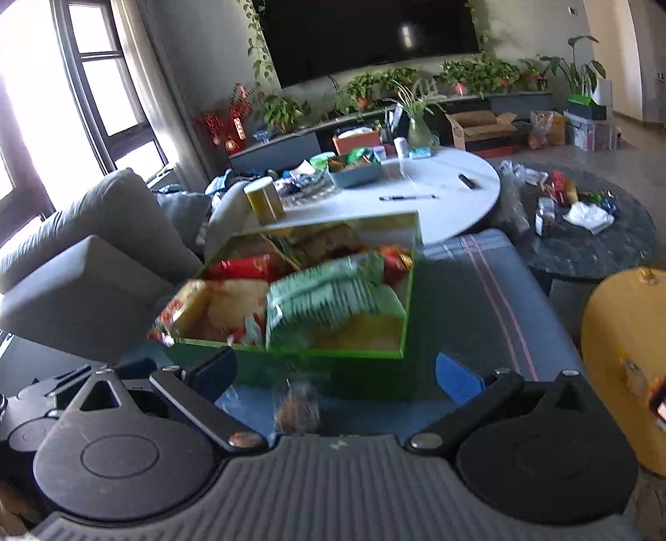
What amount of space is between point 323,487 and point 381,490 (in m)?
0.010

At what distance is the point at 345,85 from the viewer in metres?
1.853

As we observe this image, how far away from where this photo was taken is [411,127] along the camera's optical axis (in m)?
0.900

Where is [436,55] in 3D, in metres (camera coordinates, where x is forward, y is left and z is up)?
(1.697, -0.696, 1.560)

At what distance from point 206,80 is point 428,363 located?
7.666 ft

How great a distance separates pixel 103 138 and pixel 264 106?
1094mm

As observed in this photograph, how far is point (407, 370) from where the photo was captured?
19.7cm

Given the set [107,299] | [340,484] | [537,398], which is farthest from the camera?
[107,299]

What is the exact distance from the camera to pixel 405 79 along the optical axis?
1707 millimetres

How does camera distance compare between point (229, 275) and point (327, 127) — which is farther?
point (327, 127)

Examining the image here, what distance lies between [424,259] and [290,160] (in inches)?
73.31

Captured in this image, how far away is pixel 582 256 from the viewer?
48.5cm

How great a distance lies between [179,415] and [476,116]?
7.205ft

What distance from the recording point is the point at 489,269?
0.303 m

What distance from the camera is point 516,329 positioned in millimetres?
237

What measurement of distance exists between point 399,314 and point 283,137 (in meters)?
1.982

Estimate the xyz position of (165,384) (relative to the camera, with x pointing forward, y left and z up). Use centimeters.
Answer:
(7.3, 4.9, -3.0)

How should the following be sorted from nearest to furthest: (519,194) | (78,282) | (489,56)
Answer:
(78,282)
(519,194)
(489,56)

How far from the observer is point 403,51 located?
168.8 cm

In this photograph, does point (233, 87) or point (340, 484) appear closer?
point (340, 484)

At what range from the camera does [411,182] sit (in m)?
0.756

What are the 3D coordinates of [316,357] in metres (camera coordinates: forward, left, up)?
(0.206, 0.015, -0.055)

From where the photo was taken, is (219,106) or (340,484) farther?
(219,106)
